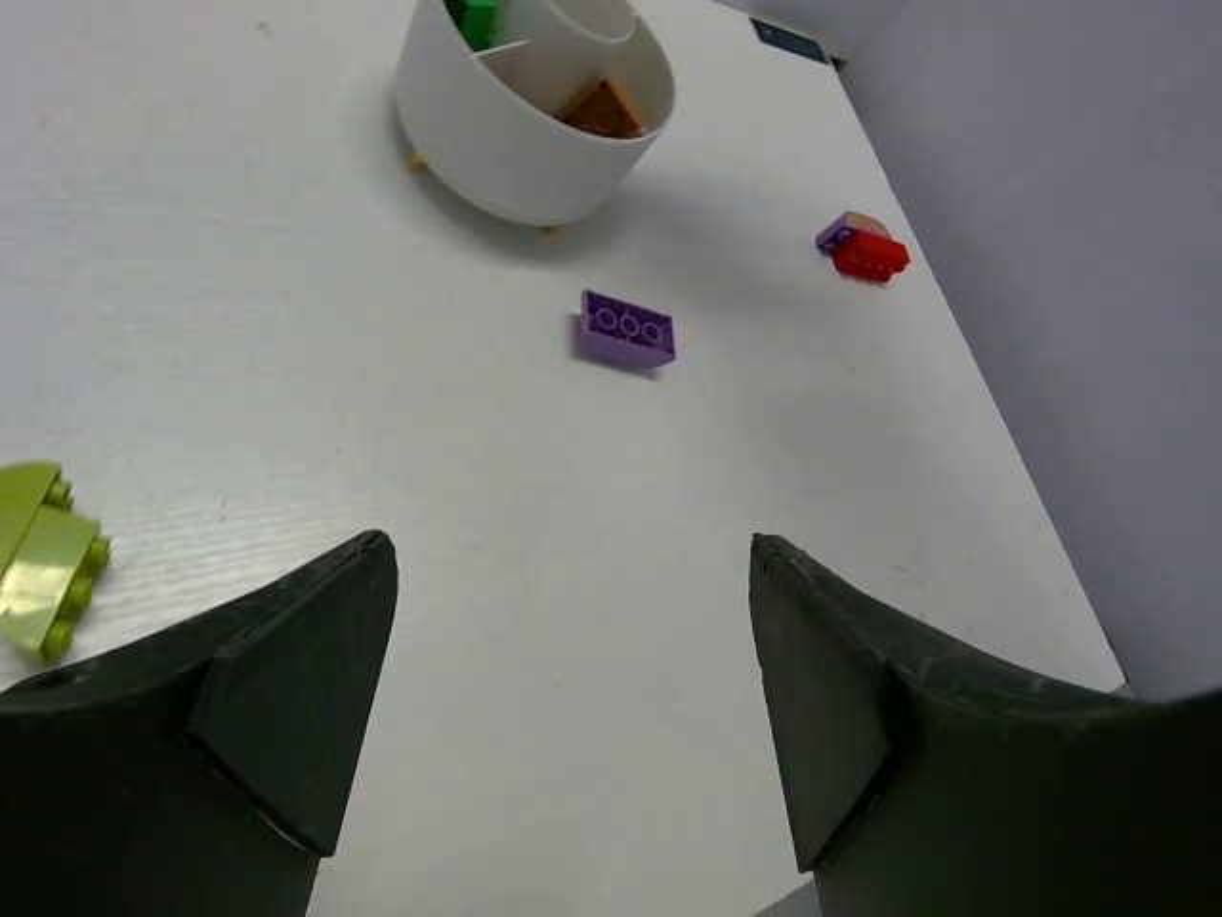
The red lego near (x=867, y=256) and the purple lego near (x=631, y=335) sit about 29.1 cm from each other.
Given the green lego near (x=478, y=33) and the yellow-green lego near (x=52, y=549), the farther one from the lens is the green lego.
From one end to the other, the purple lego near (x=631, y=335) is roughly 6.3 cm.
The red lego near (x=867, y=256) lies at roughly 62.7 cm from the camera.
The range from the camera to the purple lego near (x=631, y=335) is 44.8 cm.
